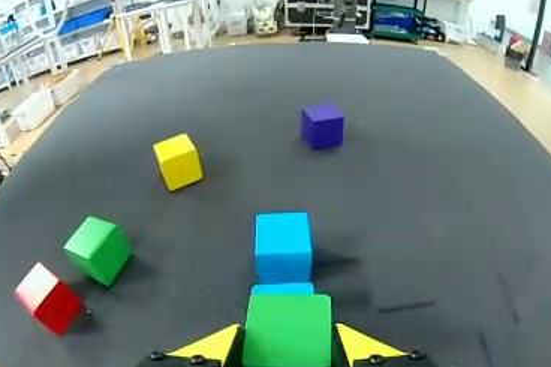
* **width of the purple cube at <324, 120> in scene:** 1.4 inches
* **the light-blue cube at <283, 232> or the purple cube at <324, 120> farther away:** the purple cube
